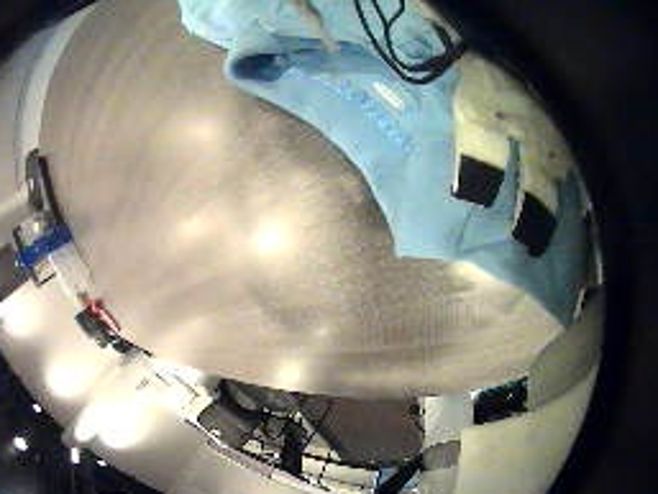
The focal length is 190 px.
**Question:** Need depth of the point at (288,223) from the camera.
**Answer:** 15.9 cm, roughly.

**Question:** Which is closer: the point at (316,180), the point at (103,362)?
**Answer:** The point at (316,180) is closer to the camera.

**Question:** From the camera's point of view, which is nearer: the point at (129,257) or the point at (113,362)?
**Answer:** Closer: the point at (129,257)

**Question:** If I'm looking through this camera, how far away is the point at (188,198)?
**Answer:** Close to 16.5 cm.

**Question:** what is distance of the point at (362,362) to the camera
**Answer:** Roughly 20.0 cm.

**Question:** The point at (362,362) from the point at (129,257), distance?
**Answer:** It comes to 42.4 cm.

